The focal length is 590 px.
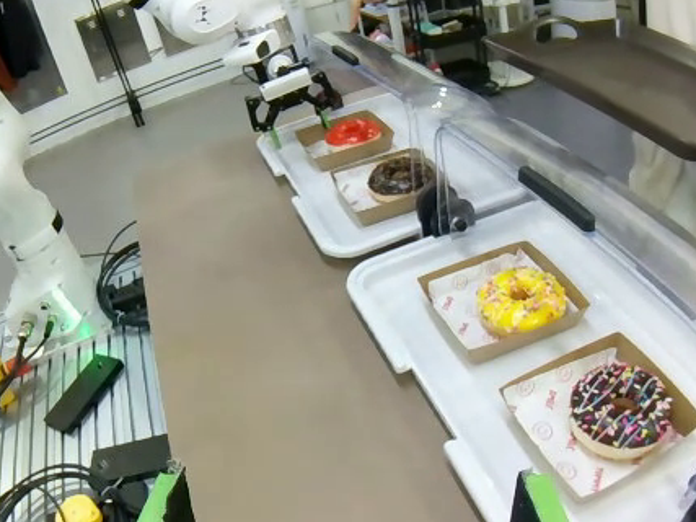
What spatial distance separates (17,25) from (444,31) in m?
2.801

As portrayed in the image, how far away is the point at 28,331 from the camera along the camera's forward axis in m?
0.926

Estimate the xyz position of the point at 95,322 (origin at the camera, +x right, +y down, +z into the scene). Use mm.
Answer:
(-445, 101, 974)

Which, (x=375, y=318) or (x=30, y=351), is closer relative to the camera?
(x=375, y=318)

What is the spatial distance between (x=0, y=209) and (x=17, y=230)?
57 mm

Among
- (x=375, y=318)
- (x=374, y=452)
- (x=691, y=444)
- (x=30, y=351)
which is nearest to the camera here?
(x=691, y=444)

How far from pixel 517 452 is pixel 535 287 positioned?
0.188m

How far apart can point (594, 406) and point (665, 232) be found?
15.7 centimetres

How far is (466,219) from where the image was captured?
0.699 m

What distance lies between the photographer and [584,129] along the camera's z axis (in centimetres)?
278.8

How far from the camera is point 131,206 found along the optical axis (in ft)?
9.354

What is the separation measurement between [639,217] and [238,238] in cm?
57.0

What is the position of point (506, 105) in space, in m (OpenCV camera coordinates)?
(0.870, -0.869, 3.123)

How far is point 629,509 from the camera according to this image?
0.401 m

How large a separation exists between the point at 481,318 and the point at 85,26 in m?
3.962

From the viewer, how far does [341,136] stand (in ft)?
3.208

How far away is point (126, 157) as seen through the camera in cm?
341.6

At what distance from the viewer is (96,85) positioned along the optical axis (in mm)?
3871

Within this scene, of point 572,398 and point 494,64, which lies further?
point 494,64

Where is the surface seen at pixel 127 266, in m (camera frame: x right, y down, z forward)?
(-0.424, 0.005, 1.089)

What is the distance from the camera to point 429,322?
0.630 meters

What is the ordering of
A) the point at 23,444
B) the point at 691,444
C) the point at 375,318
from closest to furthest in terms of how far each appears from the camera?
the point at 691,444 < the point at 375,318 < the point at 23,444
